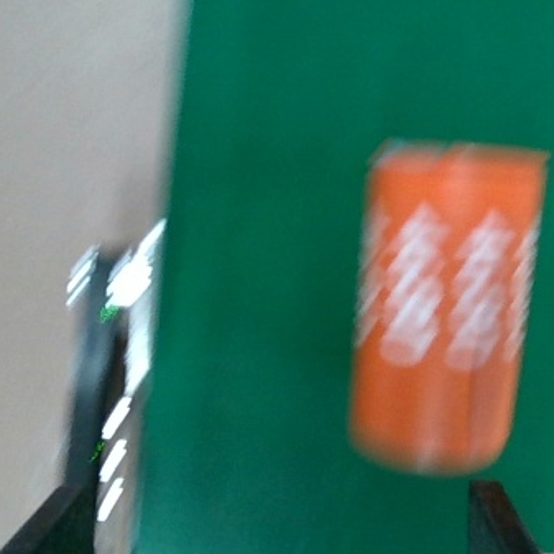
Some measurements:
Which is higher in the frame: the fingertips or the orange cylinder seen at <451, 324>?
the orange cylinder seen at <451, 324>
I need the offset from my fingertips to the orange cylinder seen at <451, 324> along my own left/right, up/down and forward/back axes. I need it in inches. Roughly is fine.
right by 2 in / up by 2 in / forward by 1 in
